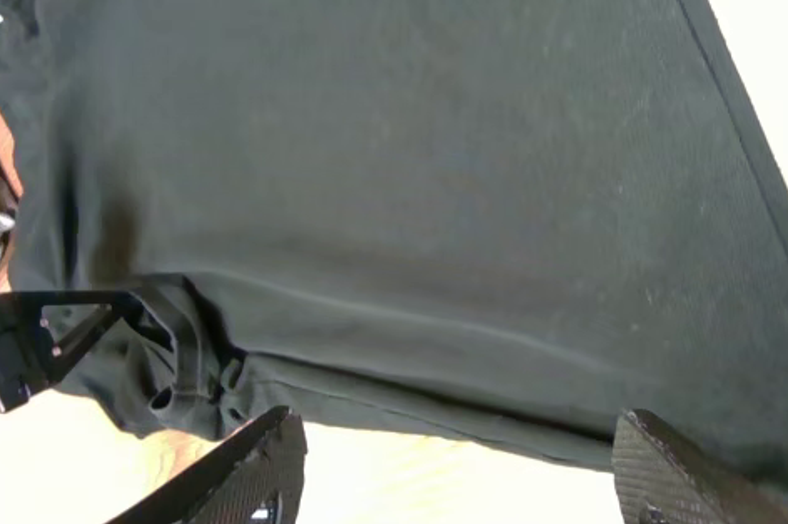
Lining up with the black cloth at <416, 134> — what's the left/right and up/down move for the gripper? A rough figure will do.
=> 22mm to the left / 5mm up.
The black cloth at <416, 134>: still ahead of the fingertips after they advance 100mm in the direction they face? Answer yes or no.
=> Yes.
